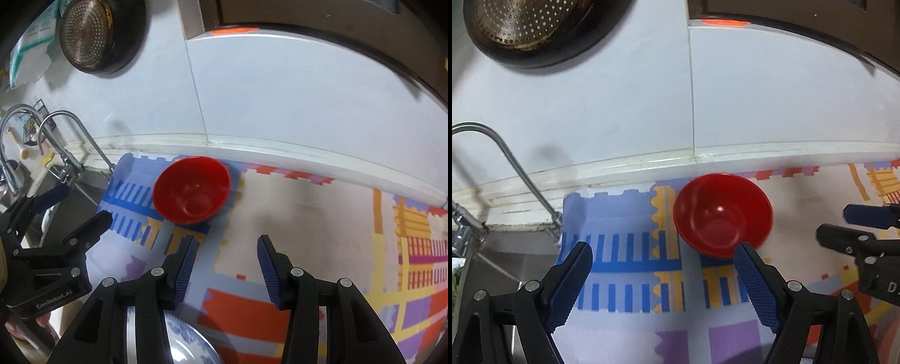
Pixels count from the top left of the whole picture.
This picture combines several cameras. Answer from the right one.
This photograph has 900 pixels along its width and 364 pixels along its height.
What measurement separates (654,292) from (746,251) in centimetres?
17.5

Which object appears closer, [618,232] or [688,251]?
[688,251]

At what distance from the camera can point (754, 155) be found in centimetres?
32.7

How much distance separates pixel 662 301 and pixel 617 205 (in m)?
0.163

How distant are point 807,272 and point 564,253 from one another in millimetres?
347

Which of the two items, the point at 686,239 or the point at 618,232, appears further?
the point at 618,232

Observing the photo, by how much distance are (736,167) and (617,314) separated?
0.282 meters

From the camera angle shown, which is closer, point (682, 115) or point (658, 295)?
point (658, 295)

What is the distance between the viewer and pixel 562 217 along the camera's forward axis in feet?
0.888

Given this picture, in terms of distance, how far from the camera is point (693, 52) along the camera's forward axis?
8.24 inches

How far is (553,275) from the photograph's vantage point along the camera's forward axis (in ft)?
0.237

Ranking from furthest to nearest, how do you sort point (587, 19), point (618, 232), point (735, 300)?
point (618, 232), point (735, 300), point (587, 19)

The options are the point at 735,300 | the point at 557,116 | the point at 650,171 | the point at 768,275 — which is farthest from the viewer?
the point at 650,171

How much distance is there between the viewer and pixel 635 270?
0.820 feet

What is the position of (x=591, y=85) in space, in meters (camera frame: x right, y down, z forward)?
(-0.104, -0.122, 0.223)

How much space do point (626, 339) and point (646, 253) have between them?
0.119 m

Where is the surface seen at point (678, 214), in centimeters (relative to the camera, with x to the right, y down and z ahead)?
(0.3, 3.9, 24.4)

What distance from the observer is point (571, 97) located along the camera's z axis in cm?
23.0

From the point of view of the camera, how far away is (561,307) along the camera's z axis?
0.064 m

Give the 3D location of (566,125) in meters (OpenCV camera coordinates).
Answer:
(-0.155, -0.082, 0.259)

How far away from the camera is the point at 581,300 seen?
220 millimetres

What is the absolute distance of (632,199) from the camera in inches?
12.54

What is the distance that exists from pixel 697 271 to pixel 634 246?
0.308ft
